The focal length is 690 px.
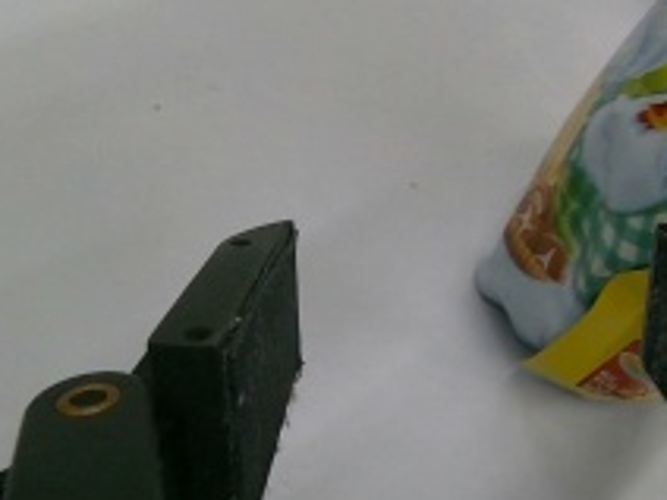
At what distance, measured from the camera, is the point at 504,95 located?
233 mm

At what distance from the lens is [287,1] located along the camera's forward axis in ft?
0.773

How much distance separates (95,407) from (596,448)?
0.146 metres

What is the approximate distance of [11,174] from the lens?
18.6 cm

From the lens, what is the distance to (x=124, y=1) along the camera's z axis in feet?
0.729

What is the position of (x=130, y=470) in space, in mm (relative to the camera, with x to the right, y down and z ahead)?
(-18, 20, 62)

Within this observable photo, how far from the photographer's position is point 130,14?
0.220 meters

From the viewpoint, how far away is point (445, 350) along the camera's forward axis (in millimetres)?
183

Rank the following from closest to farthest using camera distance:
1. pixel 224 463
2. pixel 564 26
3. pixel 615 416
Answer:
1. pixel 224 463
2. pixel 615 416
3. pixel 564 26

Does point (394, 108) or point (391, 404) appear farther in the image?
point (394, 108)

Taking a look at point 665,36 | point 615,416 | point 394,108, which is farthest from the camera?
point 394,108

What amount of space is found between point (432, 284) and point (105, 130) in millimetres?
101

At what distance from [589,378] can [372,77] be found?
4.76 inches

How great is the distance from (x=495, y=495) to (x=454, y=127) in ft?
0.381

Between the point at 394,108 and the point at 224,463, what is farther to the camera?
the point at 394,108

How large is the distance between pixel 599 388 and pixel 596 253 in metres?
0.041

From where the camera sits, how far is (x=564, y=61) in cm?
24.8

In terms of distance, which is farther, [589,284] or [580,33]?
[580,33]

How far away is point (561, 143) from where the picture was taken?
0.164 meters

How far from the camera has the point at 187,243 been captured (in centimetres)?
18.5

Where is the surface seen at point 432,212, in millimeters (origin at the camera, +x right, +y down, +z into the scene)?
(30, -11, 204)

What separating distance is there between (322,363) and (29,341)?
2.70 inches

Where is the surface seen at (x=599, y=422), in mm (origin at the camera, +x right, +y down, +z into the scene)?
(73, 48, 180)
